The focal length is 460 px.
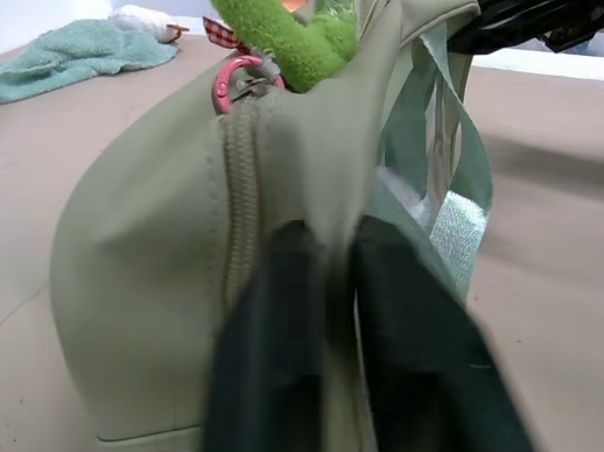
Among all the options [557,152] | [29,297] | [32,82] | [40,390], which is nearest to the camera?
[40,390]

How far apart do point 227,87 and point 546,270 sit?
0.831 ft

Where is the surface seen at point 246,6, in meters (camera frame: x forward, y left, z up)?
(0.124, 0.015, 0.061)

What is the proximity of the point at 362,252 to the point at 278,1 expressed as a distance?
0.086 m

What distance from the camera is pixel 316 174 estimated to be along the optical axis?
9.3cm

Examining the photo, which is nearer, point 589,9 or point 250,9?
point 250,9

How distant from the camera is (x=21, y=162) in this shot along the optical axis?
1.271 feet

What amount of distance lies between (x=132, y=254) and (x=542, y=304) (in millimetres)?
247

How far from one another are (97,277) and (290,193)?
4.8cm

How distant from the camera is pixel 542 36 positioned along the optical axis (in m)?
0.265

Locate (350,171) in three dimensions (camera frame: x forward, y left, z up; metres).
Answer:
(0.095, -0.010, 0.011)

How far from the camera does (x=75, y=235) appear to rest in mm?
103

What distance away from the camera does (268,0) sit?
126 millimetres

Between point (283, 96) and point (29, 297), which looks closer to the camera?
point (283, 96)

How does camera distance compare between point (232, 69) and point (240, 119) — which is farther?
point (232, 69)

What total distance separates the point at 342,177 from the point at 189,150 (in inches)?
1.35

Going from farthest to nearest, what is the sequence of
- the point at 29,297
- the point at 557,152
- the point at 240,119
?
the point at 557,152
the point at 29,297
the point at 240,119

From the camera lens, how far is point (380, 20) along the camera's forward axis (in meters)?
0.159

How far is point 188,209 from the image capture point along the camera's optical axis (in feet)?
0.318

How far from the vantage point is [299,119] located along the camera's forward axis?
95 millimetres

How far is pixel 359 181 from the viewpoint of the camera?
0.095 m

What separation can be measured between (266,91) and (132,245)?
46 millimetres

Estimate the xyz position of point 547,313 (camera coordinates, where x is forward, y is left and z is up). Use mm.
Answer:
(264, -138, -50)
